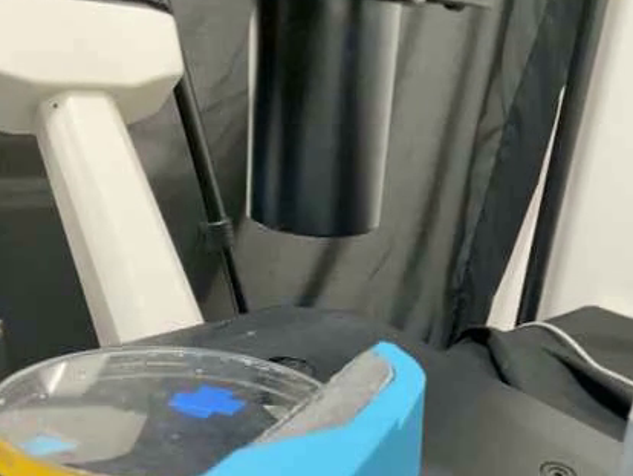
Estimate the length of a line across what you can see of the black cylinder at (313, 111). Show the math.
True span ≈ 4.2 cm
Opposite edges: (251, 107), (390, 118)
Span in the image = √((390 - 251)² + (118 - 107)²) = 139 px
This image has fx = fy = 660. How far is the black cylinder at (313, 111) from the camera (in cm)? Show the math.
Depth = focal length × true span / span in the image = 660 × 4.2 / 139 = 19.9 cm
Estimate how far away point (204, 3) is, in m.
0.706
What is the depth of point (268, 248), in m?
0.941
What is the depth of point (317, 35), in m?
0.187
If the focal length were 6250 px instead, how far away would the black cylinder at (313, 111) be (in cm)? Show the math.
Depth = focal length × true span / span in the image = 6250 × 4.2 / 139 = 188.8 cm
